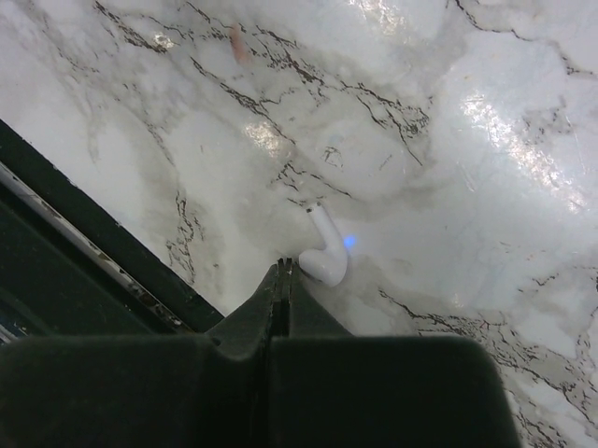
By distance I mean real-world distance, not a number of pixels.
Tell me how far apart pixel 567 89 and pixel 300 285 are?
105 millimetres

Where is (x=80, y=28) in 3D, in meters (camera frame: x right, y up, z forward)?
(-0.082, 0.074, 0.135)

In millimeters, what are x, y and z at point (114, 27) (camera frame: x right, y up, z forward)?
(-69, 73, 133)

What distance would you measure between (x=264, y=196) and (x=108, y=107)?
7.1 cm

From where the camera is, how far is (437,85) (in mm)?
120

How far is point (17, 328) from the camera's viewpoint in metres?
0.189

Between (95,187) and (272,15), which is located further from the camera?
(95,187)

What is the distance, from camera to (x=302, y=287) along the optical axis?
0.118m

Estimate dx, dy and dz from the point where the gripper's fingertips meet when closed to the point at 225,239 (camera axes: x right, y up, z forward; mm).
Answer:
(-26, 14, 4)

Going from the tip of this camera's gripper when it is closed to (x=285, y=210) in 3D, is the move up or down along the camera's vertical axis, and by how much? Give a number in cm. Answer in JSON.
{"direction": "up", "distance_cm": 2.6}

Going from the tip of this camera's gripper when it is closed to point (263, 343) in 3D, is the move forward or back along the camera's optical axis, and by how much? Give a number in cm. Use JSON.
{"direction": "back", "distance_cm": 7.5}

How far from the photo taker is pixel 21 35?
0.460 ft

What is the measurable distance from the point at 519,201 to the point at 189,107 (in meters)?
0.124

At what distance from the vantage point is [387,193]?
13.5 cm

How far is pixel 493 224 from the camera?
0.131m

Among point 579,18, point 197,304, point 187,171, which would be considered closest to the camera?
point 579,18

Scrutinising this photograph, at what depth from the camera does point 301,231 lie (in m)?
0.146

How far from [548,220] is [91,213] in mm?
184

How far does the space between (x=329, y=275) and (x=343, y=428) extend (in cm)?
11.9

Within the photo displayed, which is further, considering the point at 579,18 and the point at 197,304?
the point at 197,304

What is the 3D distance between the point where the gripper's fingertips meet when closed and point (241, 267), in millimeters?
21

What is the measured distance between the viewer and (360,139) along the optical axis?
130mm

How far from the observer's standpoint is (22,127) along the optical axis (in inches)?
6.03

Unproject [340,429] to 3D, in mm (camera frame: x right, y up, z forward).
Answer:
(3, -16, 29)

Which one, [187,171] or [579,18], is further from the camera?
[187,171]

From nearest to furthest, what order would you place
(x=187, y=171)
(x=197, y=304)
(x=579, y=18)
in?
(x=579, y=18) → (x=187, y=171) → (x=197, y=304)
